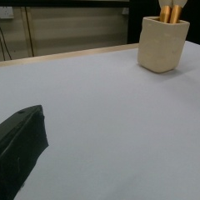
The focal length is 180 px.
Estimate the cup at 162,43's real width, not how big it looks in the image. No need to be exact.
10 cm.
